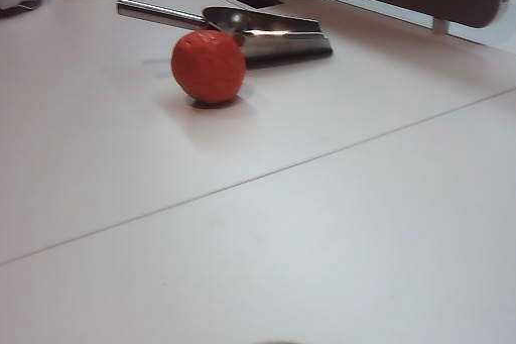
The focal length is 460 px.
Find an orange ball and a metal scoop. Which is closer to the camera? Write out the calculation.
Orange ball: pixel (208, 60), depth ≈ 45.0 cm
Metal scoop: pixel (266, 36), depth ≈ 56.1 cm
Comparison: 45.0 < 56.1
Answer: orange ball
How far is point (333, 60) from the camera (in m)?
0.581
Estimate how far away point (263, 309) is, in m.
0.260
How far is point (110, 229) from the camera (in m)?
0.328
